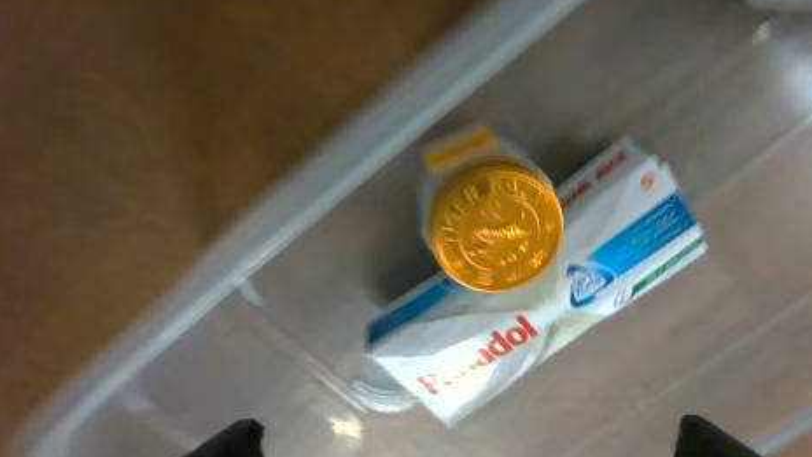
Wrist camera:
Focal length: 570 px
Could a parallel gripper set to 6 cm close around the gold-lidded balm jar?
(A) No
(B) Yes
B

